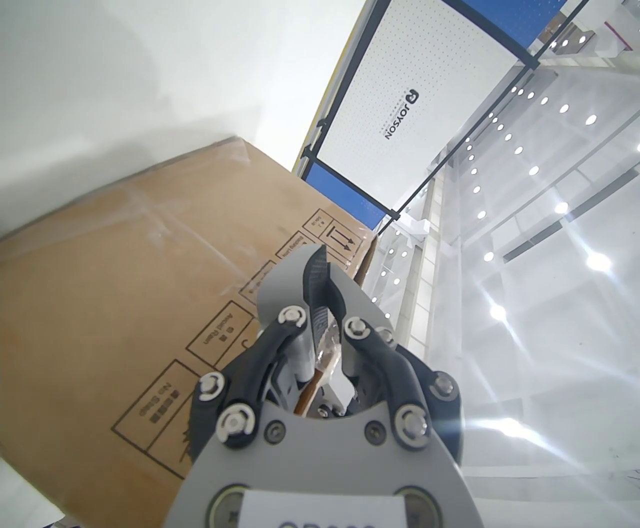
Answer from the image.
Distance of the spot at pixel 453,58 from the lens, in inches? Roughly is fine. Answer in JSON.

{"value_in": 61}

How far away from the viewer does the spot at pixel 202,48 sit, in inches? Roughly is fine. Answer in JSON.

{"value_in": 5}

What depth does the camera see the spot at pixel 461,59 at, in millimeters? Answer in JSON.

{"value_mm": 1537}

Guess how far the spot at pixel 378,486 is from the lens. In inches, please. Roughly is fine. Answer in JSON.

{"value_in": 2}

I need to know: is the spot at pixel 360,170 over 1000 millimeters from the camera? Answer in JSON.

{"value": true}

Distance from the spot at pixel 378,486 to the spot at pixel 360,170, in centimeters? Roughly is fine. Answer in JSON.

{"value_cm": 245}

